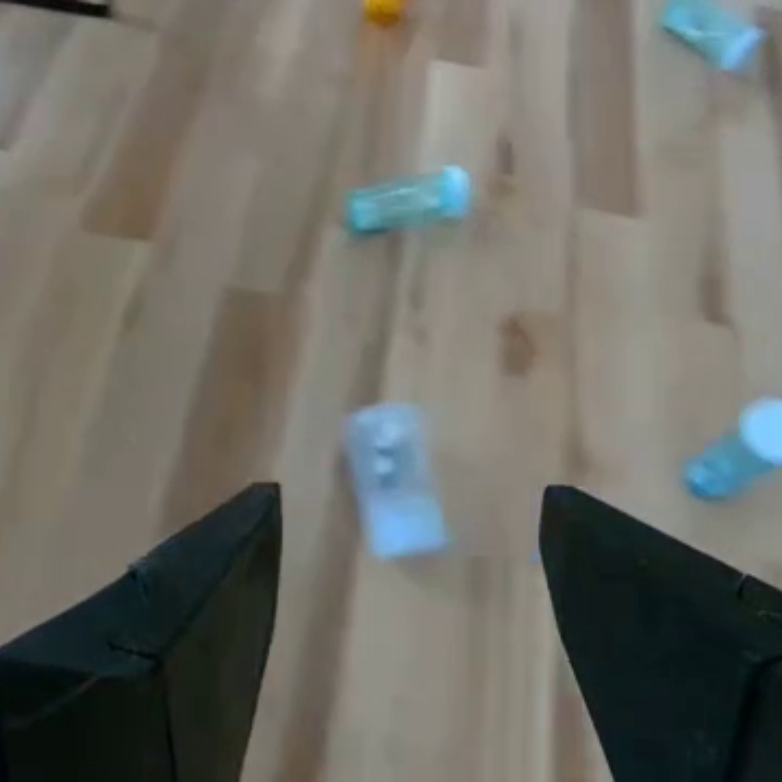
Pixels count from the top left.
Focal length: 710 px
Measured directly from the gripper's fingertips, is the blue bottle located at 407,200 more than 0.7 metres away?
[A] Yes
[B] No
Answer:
[B]
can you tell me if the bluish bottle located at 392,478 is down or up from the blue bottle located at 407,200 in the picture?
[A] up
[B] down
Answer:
[B]
